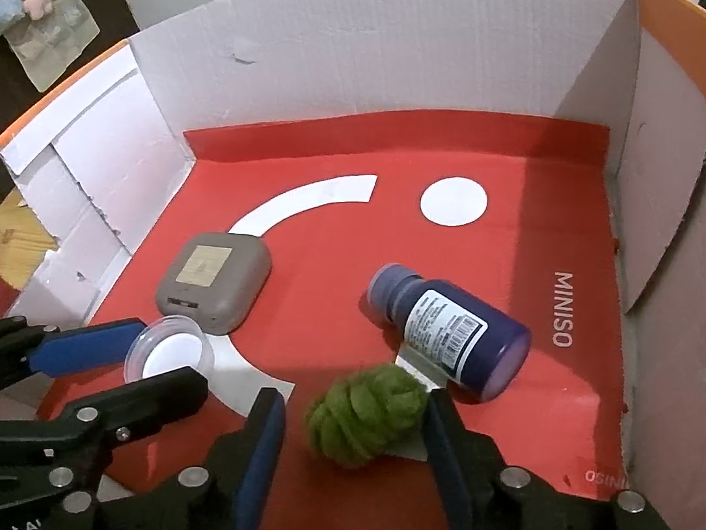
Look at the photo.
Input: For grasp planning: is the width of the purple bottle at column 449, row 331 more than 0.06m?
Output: no
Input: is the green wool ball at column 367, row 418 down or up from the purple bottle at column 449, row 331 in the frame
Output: down
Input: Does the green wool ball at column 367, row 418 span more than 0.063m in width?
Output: no
